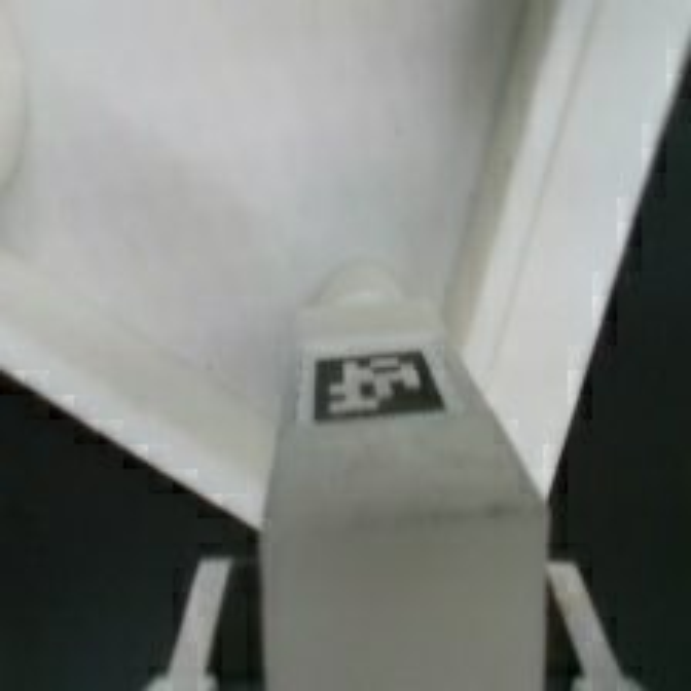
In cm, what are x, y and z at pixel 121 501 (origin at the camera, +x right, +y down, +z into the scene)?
(-6.9, 2.7, 14.7)

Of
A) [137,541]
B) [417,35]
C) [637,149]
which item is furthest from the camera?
[137,541]

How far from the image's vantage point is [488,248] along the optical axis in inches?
4.38

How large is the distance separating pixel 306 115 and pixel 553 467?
0.080m

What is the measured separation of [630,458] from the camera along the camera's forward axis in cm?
14.6

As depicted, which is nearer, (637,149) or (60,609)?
(637,149)

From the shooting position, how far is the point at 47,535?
14.9 centimetres

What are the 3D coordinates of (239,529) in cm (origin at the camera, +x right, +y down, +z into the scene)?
(-3.4, 3.2, 14.9)

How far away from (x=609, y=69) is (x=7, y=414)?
167 millimetres

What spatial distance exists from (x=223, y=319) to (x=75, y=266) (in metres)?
0.041

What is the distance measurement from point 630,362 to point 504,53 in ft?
0.207

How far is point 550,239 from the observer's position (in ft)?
0.357

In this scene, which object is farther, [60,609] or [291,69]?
[60,609]

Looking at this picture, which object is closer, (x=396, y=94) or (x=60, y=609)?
(x=396, y=94)

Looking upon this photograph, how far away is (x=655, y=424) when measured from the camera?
0.145m

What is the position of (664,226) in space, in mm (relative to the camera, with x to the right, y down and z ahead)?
(87, -18, 136)

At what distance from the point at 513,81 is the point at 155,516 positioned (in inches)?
4.82

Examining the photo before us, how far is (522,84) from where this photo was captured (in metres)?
0.114

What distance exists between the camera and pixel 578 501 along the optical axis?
148 mm

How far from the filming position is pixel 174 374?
13.3 centimetres

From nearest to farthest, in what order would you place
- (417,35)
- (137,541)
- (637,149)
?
(637,149)
(417,35)
(137,541)

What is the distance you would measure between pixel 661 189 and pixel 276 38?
0.107 m

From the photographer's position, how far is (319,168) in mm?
132
